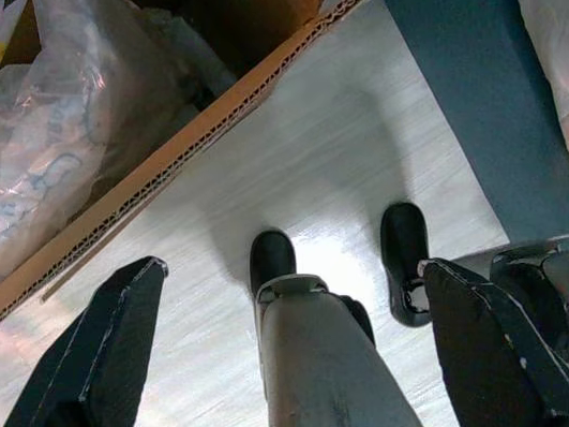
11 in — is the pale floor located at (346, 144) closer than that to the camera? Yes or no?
No
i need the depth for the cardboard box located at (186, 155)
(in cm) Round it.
Approx. 22 cm
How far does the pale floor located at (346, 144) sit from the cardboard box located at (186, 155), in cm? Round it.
Approx. 46 cm
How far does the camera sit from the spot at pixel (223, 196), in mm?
Approx. 638 mm
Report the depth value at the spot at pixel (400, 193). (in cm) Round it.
Approx. 66 cm
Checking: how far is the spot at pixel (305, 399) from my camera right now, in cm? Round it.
Approx. 18 cm
